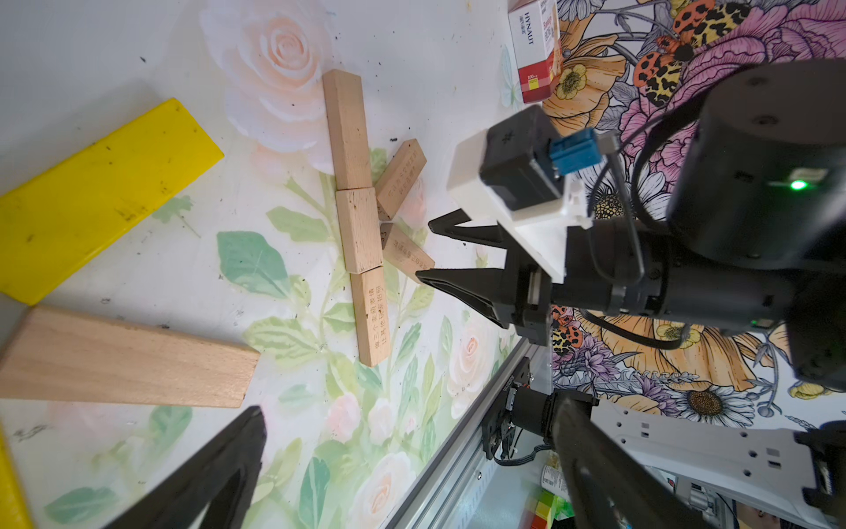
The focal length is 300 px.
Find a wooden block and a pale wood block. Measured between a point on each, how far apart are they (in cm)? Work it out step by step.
Wooden block: at (72, 357), depth ≈ 11.4 cm
Pale wood block: at (357, 201), depth ≈ 22.1 cm
Gap across the image ≈ 11.7 cm
Depth gap = 22.1 − 11.4 = 10.7 cm
Straight-line distance = √(gap across the image² + depth gap²) = √(11.7² + 10.7²) = 15.9 cm
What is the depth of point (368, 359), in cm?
24.4
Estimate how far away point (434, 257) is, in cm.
33.1
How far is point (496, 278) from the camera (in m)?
0.208
